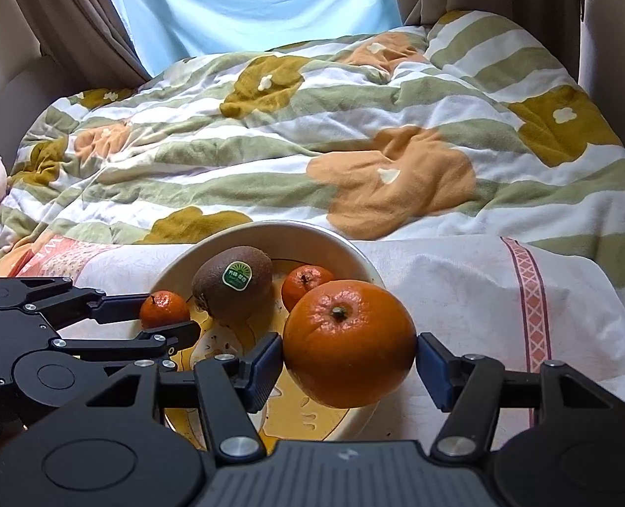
The point at x=614, y=278 sits 34.3 centimetres from the camera.
When the point at x=197, y=81 and the point at x=439, y=150 are compared by camera distance, the farther is the point at x=197, y=81.
Measured from the camera, the point at x=593, y=51 sits behind the point at x=288, y=292 by 50.5 centimetres.
The camera sees the point at x=586, y=41 at a depth of 76.5 centimetres.
Measured from the camera, the point at x=310, y=72 is 77.3 centimetres away.
